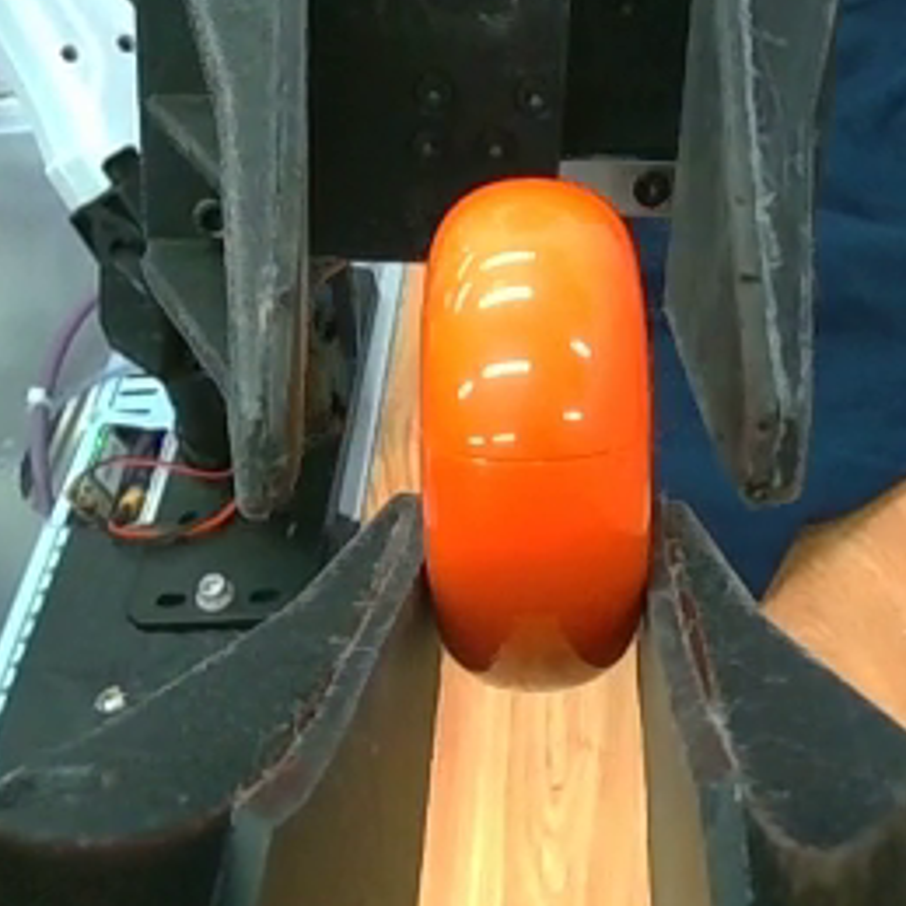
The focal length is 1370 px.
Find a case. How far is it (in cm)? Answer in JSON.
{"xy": [533, 453], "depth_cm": 11.0}
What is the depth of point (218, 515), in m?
0.528
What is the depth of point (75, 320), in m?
0.634
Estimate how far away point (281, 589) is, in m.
0.502
